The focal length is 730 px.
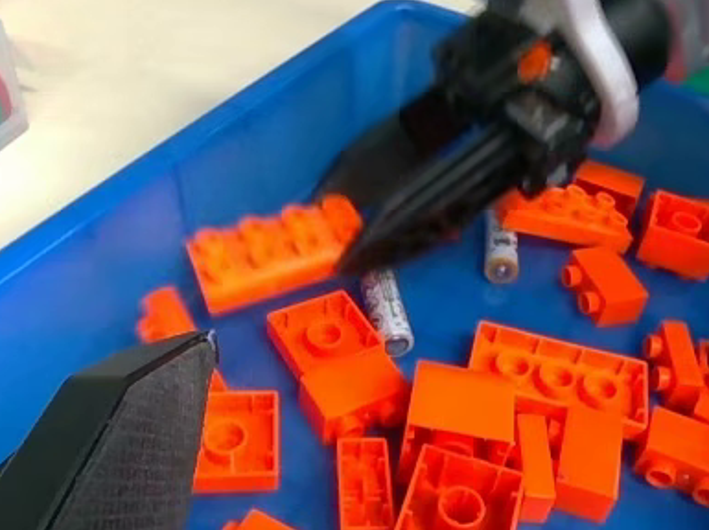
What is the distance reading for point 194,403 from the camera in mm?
94

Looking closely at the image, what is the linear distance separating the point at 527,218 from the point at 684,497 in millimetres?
124

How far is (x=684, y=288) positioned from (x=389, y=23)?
181 mm

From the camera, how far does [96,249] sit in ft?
0.723

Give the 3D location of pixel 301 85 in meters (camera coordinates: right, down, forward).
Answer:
(-0.021, -0.070, 0.291)

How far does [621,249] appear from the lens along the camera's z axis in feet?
1.002

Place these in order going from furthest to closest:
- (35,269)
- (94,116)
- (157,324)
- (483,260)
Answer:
(94,116) > (483,260) > (157,324) > (35,269)

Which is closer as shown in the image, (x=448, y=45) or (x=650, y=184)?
(x=448, y=45)

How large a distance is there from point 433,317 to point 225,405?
8.7 cm

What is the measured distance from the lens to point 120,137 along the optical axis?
0.362 metres

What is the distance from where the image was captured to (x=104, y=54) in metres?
0.423

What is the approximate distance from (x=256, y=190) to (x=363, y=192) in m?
0.042

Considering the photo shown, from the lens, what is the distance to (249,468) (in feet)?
0.692

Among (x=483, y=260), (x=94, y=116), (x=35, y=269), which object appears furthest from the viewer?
(x=94, y=116)

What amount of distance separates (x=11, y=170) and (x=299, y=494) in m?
0.217

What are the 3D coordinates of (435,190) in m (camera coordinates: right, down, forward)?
(0.027, -0.025, 0.242)

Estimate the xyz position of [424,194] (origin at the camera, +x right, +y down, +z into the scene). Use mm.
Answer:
(24, -23, 243)

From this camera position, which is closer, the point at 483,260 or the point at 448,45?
the point at 448,45

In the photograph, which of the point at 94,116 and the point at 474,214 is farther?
the point at 94,116

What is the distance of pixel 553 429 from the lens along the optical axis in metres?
0.222

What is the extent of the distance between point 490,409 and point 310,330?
6.8 cm

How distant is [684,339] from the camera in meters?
0.252

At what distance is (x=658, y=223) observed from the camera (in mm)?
308
